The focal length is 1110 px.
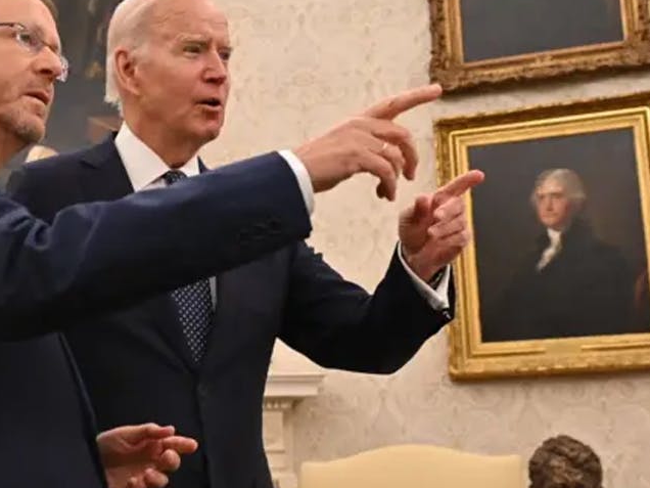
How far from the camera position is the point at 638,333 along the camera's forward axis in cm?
440

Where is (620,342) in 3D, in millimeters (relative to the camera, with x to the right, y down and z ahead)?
(1140, 379, 4405)

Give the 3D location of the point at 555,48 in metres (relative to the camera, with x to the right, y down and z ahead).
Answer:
(0.96, -0.82, 4.74)

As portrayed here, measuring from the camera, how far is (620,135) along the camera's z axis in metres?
4.60

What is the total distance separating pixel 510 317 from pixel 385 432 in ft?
2.27

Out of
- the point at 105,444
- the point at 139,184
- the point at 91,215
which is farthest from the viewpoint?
the point at 139,184

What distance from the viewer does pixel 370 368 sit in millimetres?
1892

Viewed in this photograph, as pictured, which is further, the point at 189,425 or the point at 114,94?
the point at 114,94

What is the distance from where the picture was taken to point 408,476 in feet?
11.1

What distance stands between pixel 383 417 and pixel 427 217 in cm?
301

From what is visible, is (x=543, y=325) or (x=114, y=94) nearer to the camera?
(x=114, y=94)

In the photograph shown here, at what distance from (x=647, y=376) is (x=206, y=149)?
211 centimetres

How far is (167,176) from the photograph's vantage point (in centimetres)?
183

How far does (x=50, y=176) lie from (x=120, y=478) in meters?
0.58

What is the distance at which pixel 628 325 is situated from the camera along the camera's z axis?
441 centimetres

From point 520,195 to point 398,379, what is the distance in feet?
2.98

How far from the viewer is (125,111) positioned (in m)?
1.91

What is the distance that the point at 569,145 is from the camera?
183 inches

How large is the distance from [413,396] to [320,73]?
1507 millimetres

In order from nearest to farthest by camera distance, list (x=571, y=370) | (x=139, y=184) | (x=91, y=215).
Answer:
1. (x=91, y=215)
2. (x=139, y=184)
3. (x=571, y=370)

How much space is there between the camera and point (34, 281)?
109 centimetres

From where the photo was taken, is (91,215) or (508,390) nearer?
(91,215)

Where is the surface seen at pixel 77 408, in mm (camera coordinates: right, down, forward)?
(-297, 197, 1310)
